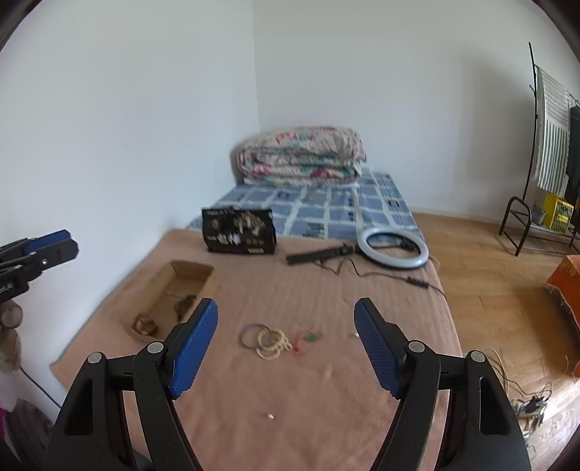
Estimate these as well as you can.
- What's the camera depth reading for the folded quilt near 302,155? Roughly is fine. Reply in plain English.
- Maybe 1215 millimetres.
- Next: the open cardboard box near 179,291 or the black printed box near 238,235, which is closer to the camera? Reply in plain English.
- It looks like the open cardboard box is nearer.
- Could you work out the distance between the black printed box near 238,235 and the surface at 259,84? Roughly is fine. Reply in plain English.
- The distance is about 1364 millimetres.
- Compare the depth of the surface at 259,84 and the surface at 242,223. Which is farther? Reply in plain English.
- Probably the surface at 259,84.
- Does the camera see the surface at 294,280 at a greater distance than the surface at 307,414? (Y/N)
- Y
- The surface at 346,142 is how far from the camera? Roughly is fine. Reply in plain English.
- Looks like 1110 millimetres.
- Please report the distance between the lens and the surface at 358,112. Roughly is fine. Reply in plain English.
- It's 1413 millimetres away.
